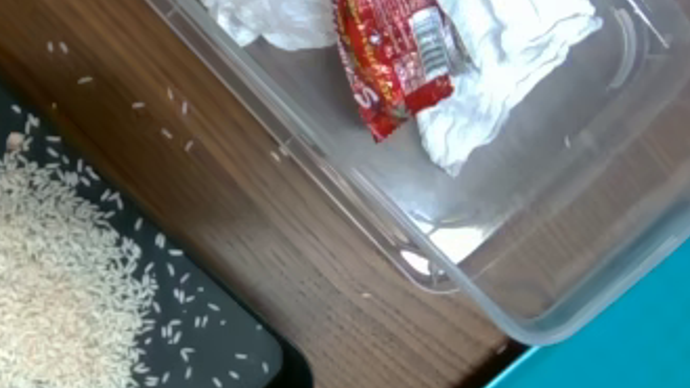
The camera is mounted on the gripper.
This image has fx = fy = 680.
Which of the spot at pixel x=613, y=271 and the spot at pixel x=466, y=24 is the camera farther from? spot at pixel x=466, y=24
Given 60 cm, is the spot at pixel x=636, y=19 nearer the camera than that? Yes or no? yes
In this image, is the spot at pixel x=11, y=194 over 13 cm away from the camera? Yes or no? yes
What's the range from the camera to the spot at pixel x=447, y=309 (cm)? 37.8
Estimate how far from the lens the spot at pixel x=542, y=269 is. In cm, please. 37.4
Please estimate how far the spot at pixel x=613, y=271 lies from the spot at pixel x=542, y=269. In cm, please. 9.2
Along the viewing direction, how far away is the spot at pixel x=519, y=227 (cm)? 37.5
